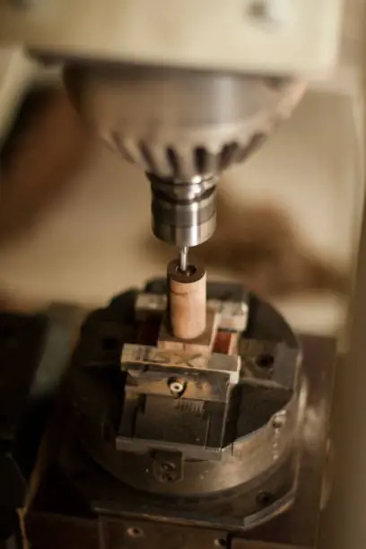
How far is the drill chuck from where the picture was taken? In millimeters, please. Answer in JSON.
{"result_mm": 1126}

Kindly provide the distance between the drill chuck at x=183, y=210 and the point at x=28, y=407. In millimeters, please. Answer in JSON.
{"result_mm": 339}

What's the depth of the point at x=126, y=119 in this frame? In millimeters, please. Answer in JSON.
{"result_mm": 997}

At what distance from the camera does the wooden workpiece appear? In millimeters, please. Answer in JSON.
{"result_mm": 1223}

Give me the range from the camera to the point at x=28, y=407. In millimeters, please. Answer in JSON.
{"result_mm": 1358}

What distance is the point at x=180, y=133 from the camera at? In millimeters, please. Answer in JSON.
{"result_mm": 995}

